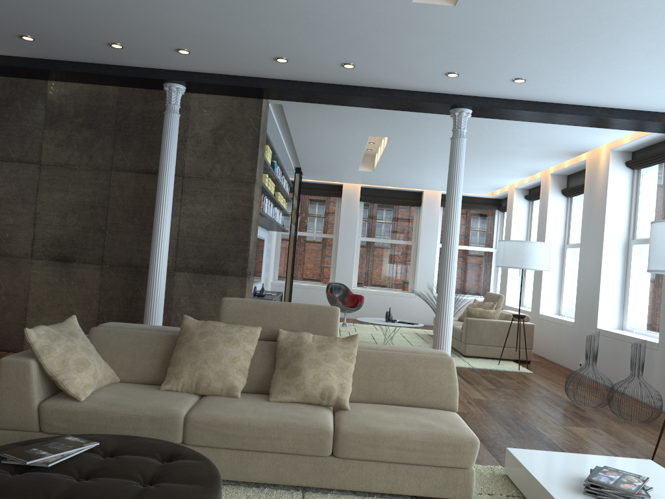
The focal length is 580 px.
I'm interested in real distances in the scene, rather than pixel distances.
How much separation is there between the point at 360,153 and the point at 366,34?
15.7 ft

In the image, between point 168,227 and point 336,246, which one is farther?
point 336,246

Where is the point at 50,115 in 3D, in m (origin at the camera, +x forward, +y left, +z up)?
(6.12, 2.99, 1.43)

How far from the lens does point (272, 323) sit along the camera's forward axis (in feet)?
12.3

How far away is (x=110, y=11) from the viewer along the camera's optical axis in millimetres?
4394

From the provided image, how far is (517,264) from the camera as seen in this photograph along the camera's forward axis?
7.56 metres

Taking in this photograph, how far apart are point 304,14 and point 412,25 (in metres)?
0.78

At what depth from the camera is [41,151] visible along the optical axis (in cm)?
611

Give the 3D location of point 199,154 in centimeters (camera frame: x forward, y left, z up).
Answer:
(612, 141, 100)

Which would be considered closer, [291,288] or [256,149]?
[256,149]

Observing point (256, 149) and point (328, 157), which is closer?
point (256, 149)

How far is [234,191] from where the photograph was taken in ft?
20.1

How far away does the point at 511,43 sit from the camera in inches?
172

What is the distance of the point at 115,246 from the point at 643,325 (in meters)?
6.21

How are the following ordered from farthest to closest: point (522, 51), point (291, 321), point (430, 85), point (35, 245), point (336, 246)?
point (336, 246) → point (35, 245) → point (430, 85) → point (522, 51) → point (291, 321)

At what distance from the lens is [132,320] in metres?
6.08

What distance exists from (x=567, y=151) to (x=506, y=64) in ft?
11.4

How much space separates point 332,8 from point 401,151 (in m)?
4.82

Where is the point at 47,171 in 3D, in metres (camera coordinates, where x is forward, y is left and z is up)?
(6.11, 3.03, 0.82)

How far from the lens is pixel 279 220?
379 inches

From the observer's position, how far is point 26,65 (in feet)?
18.7

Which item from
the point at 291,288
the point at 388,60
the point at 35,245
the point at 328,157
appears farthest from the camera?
the point at 291,288

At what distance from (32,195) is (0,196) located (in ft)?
1.08
